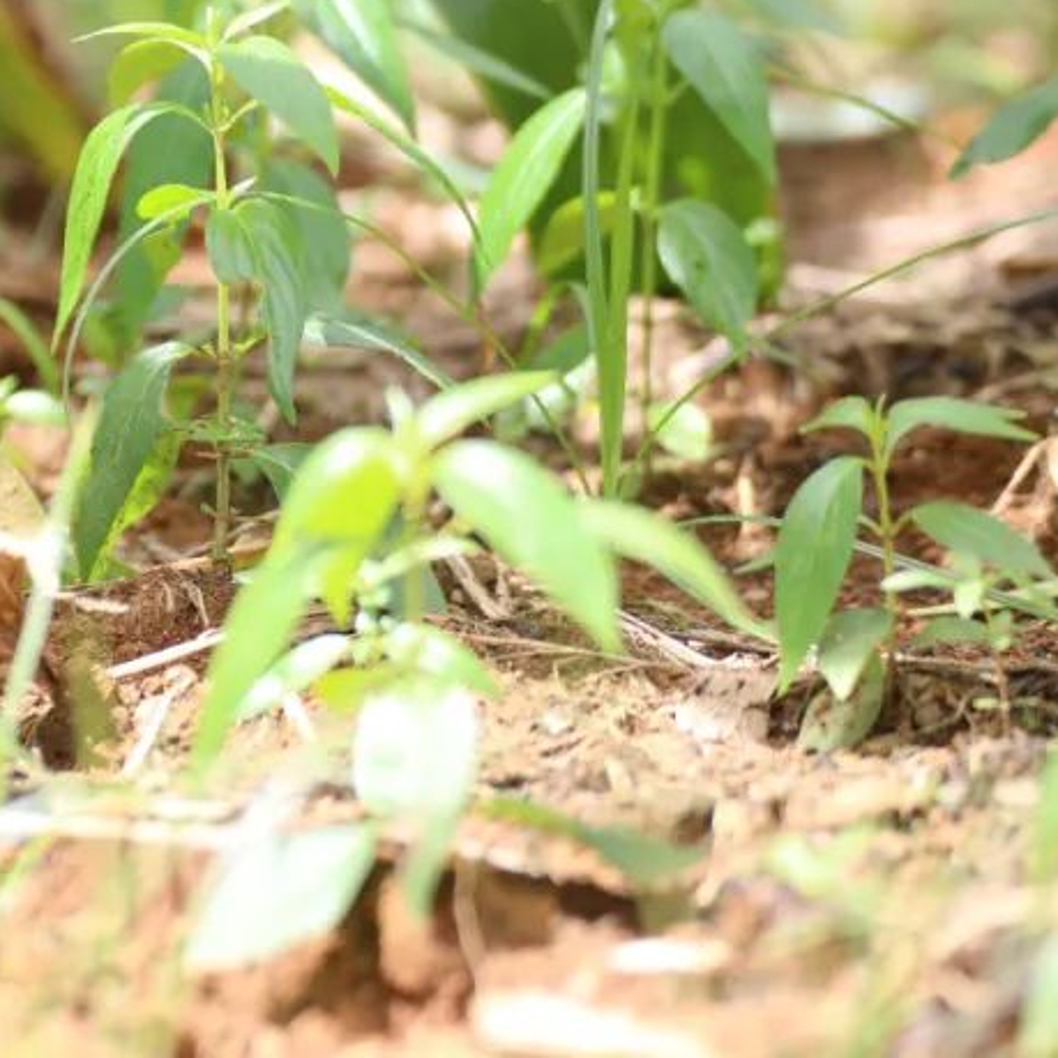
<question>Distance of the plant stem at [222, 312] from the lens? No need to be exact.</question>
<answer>0.94 meters</answer>
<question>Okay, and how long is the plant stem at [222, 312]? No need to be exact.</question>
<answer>0.12 meters</answer>
